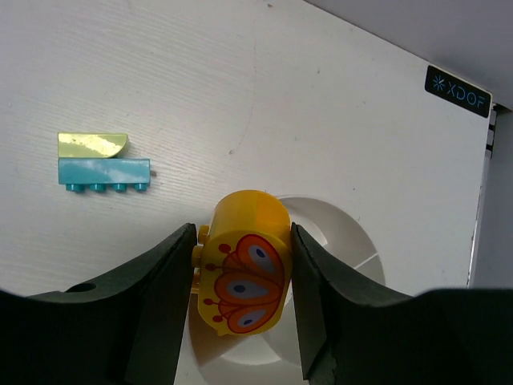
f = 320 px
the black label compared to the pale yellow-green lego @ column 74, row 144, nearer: pale yellow-green lego
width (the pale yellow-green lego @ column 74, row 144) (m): 0.02
